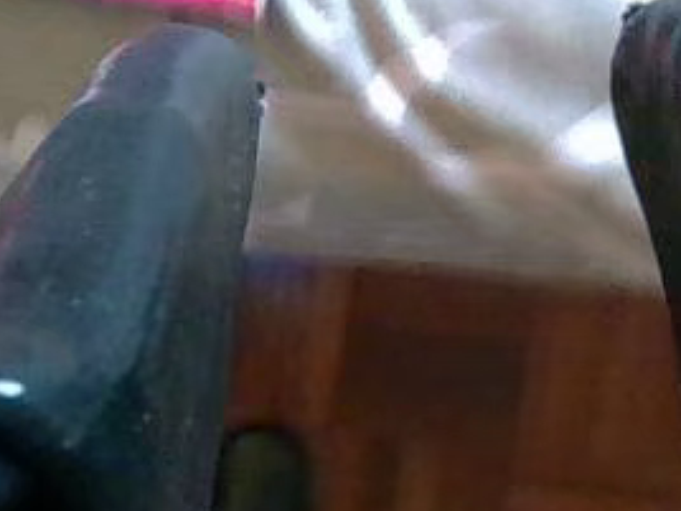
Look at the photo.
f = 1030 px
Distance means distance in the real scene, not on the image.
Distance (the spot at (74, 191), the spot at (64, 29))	22 cm.
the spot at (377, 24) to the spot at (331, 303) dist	58 cm.
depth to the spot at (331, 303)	83 cm.
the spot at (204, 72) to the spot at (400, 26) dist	19 cm.
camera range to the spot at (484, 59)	27 cm.
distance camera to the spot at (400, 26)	26 cm.
